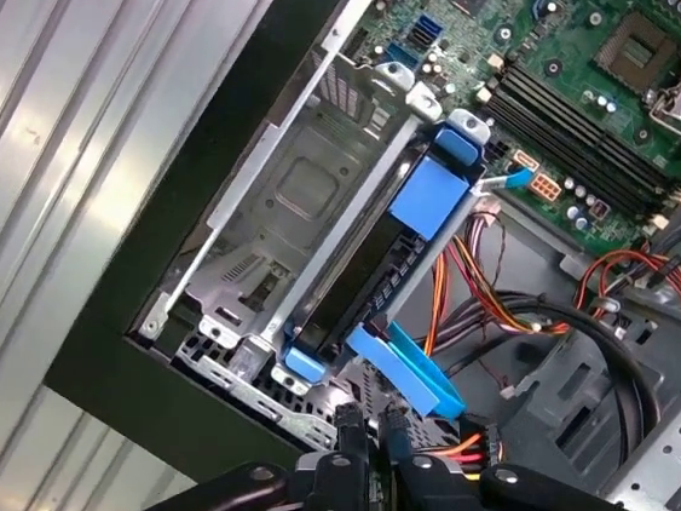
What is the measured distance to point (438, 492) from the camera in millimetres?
98

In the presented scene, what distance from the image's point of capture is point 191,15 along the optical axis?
333 millimetres

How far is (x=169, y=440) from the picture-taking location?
18.9 cm

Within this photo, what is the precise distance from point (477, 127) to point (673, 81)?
0.755 feet

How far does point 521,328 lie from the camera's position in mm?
302

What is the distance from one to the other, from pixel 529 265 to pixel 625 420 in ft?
0.45

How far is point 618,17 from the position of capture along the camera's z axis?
0.32 metres

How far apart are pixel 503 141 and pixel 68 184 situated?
31.6cm

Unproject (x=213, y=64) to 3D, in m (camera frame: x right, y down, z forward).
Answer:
(-0.091, -0.136, 0.337)

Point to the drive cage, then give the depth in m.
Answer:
(275, 212), 0.351 m

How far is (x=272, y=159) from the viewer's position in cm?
34.5

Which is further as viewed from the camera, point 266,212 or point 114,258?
point 266,212

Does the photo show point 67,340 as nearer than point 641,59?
Yes

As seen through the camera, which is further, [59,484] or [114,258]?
[59,484]

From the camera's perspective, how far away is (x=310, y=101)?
33.7cm

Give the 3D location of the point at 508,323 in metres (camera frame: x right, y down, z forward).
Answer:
(0.105, 0.043, 0.302)

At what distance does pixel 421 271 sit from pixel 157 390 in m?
0.12

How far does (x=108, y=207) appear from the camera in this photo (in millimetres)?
352
